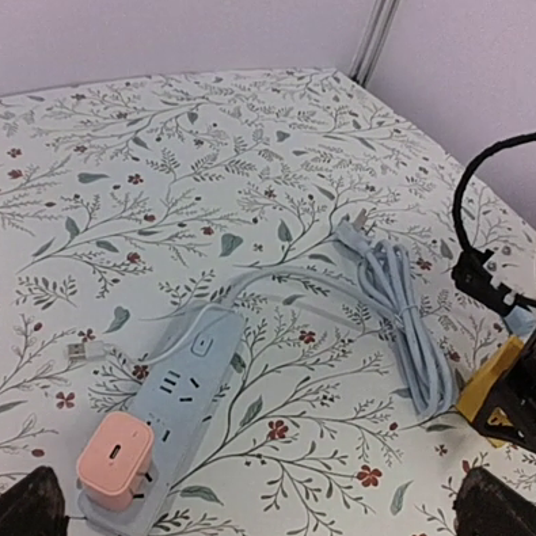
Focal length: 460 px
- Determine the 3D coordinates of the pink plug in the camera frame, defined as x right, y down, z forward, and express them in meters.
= (-0.069, 0.095, 0.201)
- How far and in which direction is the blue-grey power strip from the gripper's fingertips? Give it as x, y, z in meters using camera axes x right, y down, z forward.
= (-0.053, 0.032, 0.184)
